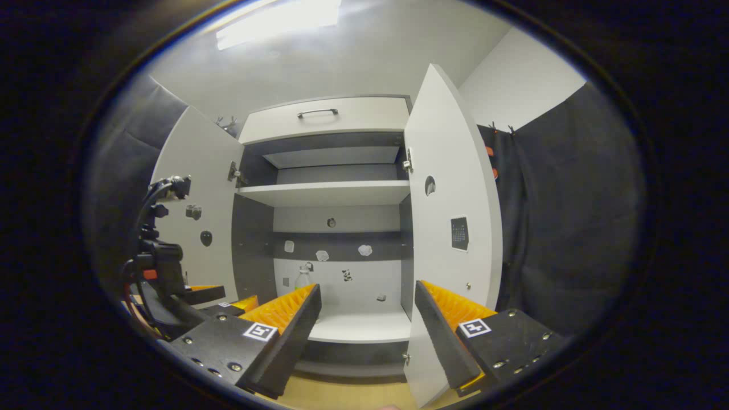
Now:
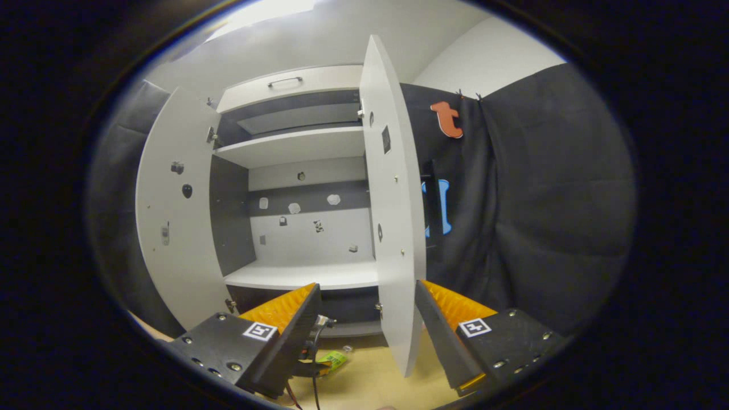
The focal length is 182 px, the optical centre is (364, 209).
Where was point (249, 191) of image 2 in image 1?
[274, 231]
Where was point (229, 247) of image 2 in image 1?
[250, 290]
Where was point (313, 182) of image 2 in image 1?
[344, 230]
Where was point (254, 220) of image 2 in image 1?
[278, 262]
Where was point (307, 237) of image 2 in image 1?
[334, 285]
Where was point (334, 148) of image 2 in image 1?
[371, 197]
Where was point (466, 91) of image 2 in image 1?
[499, 124]
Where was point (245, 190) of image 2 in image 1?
[269, 230]
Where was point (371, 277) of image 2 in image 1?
[401, 332]
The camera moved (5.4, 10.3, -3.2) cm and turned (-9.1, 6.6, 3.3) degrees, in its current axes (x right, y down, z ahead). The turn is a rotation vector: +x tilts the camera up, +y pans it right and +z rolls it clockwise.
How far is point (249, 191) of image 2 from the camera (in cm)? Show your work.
Same point in image 1: (274, 231)
Lens distortion: too large to triangulate
Depth by eye ≈ 64.8 cm
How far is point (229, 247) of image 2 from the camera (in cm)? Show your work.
Same point in image 1: (250, 290)
Lens distortion: too large to triangulate
Depth by eye ≈ 48.0 cm
